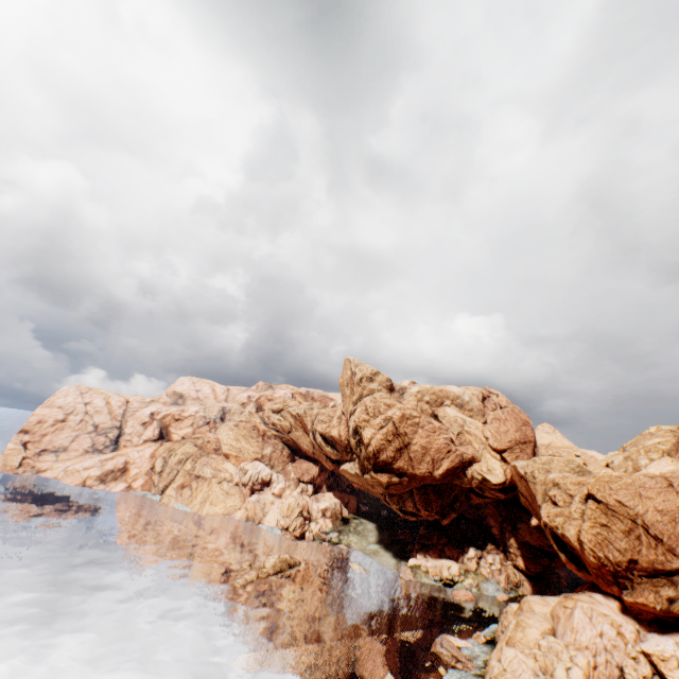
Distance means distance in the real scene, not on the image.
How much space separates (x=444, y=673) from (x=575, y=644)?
15344 millimetres

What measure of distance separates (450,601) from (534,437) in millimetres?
37202

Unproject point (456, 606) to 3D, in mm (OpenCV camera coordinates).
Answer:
(20773, 47279, 60156)

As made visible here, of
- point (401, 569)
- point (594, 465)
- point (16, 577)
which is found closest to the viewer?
point (16, 577)

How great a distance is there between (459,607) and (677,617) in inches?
1248

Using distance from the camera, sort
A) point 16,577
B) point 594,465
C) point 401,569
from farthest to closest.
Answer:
point 401,569 > point 594,465 > point 16,577

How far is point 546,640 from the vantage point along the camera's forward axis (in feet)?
127

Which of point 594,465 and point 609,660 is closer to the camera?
point 609,660

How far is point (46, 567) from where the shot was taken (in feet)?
162

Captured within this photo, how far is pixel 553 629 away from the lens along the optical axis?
40.4 metres

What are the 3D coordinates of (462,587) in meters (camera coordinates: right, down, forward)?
(24.86, 50.26, 68.88)

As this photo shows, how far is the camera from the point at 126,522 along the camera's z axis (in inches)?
2886

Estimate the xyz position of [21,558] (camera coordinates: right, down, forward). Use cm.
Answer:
(-4744, 3271, 5069)

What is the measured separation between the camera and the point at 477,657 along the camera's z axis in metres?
44.4

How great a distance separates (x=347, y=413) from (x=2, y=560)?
59919mm

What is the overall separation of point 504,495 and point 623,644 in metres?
32.5

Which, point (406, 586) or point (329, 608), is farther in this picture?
point (406, 586)

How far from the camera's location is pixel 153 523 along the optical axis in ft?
248

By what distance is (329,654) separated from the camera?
40.8 meters

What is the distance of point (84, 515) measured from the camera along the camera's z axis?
73312 millimetres

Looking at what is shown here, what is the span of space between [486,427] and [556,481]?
24041 millimetres

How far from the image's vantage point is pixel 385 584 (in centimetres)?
6444
